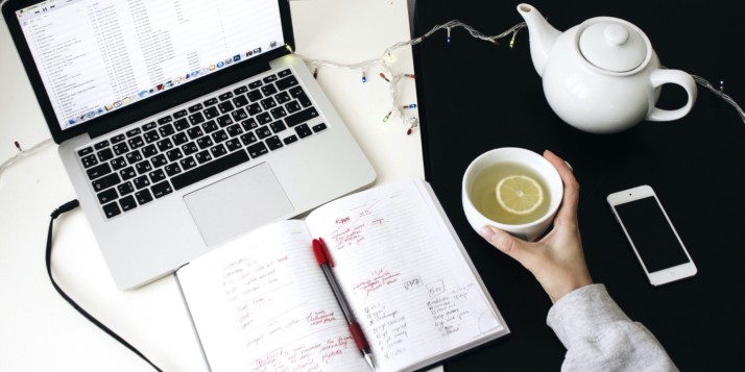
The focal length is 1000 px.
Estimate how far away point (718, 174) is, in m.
1.149
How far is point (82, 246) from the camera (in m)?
1.142
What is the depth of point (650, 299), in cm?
106.8
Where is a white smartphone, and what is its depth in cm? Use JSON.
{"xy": [651, 234], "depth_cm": 109.8}
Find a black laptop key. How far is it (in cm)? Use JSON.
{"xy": [209, 169], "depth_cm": 116.3}
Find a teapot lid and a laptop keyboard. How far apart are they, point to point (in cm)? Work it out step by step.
Teapot lid: pixel (613, 46), depth ≈ 107.5 cm
Laptop keyboard: pixel (197, 142), depth ≈ 118.1 cm
Difference across the image ≈ 47.7 cm
Depth difference = 118.1 − 107.5 = 10.6 cm
Distance = √(difference across the image² + depth difference²) = √(47.7² + 10.6²) = 48.9 cm
